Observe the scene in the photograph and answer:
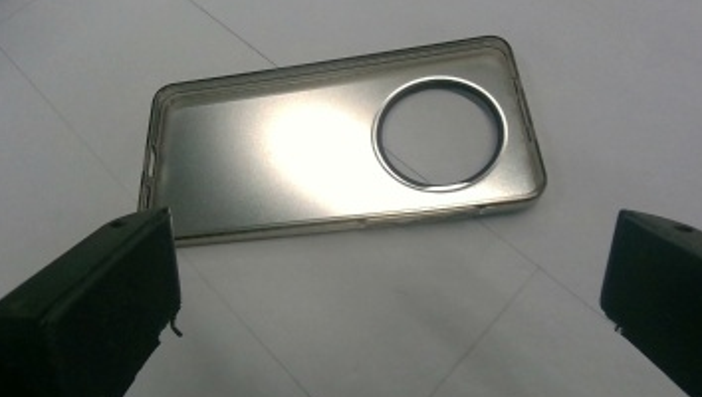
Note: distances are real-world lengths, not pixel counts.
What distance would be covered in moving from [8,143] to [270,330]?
16.9 cm

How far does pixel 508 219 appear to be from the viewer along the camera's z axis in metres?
0.172

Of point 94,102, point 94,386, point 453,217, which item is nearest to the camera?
point 94,386

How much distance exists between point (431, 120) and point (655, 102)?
95 millimetres

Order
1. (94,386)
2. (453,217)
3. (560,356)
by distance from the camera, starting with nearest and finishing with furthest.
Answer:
(94,386) < (560,356) < (453,217)

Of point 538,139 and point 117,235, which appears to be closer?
point 117,235

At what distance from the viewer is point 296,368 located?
0.526 ft

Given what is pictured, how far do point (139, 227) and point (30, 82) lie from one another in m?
0.212

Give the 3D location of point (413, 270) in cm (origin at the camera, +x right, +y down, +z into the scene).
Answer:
(2.4, 2.8, 16.9)

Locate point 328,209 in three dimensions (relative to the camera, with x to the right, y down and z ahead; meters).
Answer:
(-0.010, 0.005, 0.182)

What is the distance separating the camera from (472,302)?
16.2 cm

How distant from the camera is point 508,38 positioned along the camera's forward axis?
204mm

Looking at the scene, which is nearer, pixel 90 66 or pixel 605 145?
pixel 605 145

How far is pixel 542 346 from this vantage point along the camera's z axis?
153mm

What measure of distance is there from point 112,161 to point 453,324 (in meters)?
0.171

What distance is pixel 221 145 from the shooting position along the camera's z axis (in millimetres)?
200

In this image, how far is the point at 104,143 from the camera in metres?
0.208

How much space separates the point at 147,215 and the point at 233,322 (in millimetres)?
97

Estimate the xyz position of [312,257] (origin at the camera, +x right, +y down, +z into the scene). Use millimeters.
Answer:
(-16, 24, 176)

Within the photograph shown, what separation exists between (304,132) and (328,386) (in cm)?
10.8

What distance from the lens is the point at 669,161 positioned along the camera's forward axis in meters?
0.173

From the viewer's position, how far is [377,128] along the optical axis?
193 mm

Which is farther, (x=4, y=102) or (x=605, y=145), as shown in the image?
(x=4, y=102)
